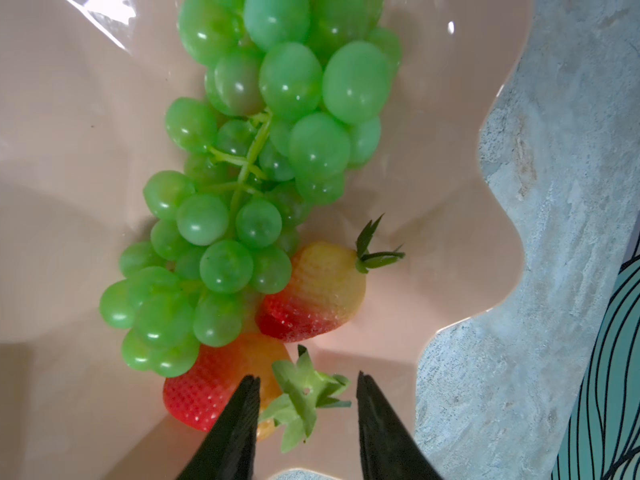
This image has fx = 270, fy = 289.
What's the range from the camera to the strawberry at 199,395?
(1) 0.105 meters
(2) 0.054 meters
(1)

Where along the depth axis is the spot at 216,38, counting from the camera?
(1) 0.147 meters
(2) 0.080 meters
(2)

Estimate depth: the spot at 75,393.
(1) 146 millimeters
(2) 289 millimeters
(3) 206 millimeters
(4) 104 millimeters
(4)

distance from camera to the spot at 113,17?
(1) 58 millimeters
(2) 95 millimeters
(2)

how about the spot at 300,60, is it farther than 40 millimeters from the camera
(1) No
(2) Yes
(2)

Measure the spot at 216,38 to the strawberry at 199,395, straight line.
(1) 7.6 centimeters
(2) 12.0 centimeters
(2)

